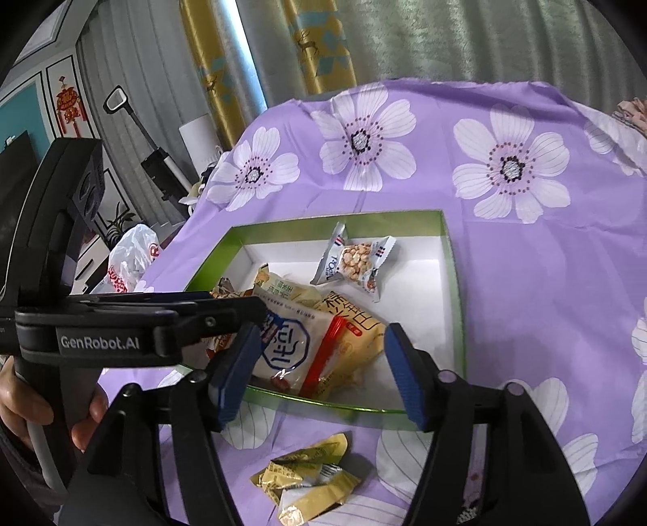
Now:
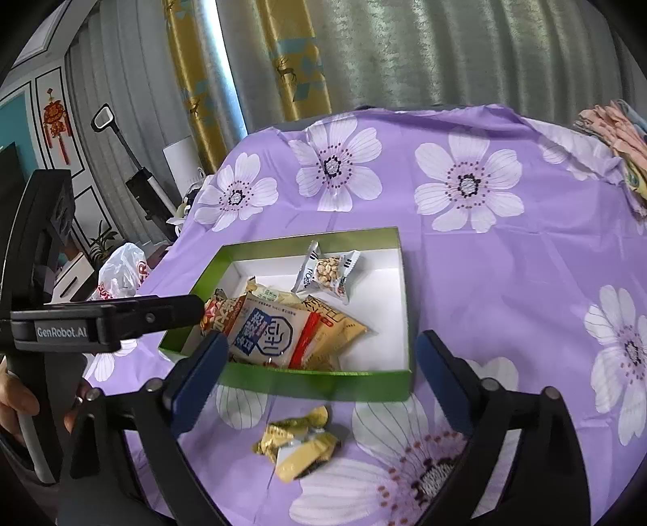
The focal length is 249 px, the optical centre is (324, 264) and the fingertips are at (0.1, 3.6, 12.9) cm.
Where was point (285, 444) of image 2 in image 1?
[291, 487]
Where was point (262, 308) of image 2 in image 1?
[271, 308]
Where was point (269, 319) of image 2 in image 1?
[280, 322]
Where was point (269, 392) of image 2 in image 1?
[277, 410]
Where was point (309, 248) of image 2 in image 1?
[334, 232]
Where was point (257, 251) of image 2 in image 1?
[273, 233]
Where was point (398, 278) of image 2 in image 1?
[439, 272]
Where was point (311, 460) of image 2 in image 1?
[323, 509]
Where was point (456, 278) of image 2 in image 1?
[505, 276]
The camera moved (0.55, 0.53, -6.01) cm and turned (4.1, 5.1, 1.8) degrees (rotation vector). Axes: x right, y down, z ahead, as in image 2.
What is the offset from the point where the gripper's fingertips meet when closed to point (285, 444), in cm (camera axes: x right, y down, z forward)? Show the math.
Same point in image 1: (291, 487)
Lens distortion: too large to triangulate
Depth ≈ 15.5 cm
Right of the camera ≈ -3.1 cm
Down from the camera ≈ 14.1 cm
From the fingertips = (right, down, depth) − fingertips = (-3.1, 14.1, 15.5) − (0.1, 3.6, 12.9) = (-3.2, 10.5, 2.6) cm
If I closed now, would that point be between the fingertips? no
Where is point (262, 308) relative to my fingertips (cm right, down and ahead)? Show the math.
Same point in image 1: (271, 308)
Lens distortion: small
Without the rotation = (271, 308) rotated by (-4.1, -5.1, -1.8) degrees = (248, 330)
Parallax in y = 330 − 308 = 22 px
Pixels from centre = 330 − 264 = 66 px
Depth = (focal length × move down − pixels from centre × move ahead) / parallax = (249 × 0.53 − 66 × (-6.01)) / 22 = (131.97 − (-396.66)) / 22 = 528.63 / 22 = 24.0 cm
Right of the camera ≈ -6.2 cm
Down from the camera ≈ 4.4 cm
From the fingertips = (right, down, depth) − fingertips = (-6.2, 4.4, 24.0) − (0.1, 3.6, 12.9) = (-6.3, 0.8, 11.1) cm
If I closed now, would that point be between the fingertips? no
